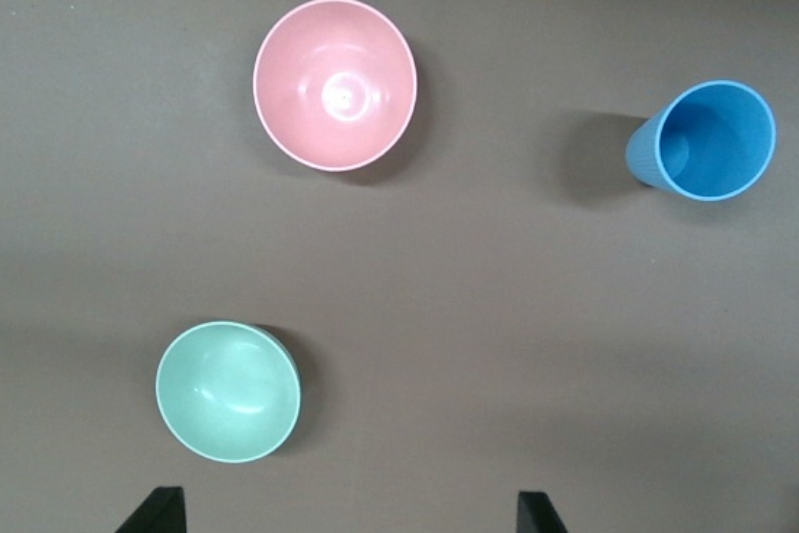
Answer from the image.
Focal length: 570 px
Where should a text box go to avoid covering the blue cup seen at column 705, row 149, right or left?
Left

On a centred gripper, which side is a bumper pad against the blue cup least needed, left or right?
Left

